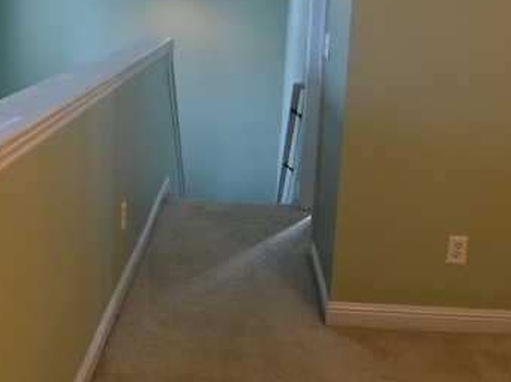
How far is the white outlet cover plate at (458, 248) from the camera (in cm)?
276.6
